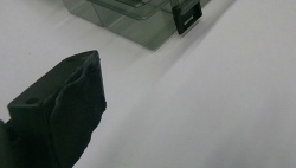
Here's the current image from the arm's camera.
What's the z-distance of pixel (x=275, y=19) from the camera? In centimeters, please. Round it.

19 cm

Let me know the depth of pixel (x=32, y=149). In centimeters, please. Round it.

7 cm

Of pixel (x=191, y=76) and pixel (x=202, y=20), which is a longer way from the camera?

Pixel (x=202, y=20)

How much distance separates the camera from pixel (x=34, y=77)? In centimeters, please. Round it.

22 cm

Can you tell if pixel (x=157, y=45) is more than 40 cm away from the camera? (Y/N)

N

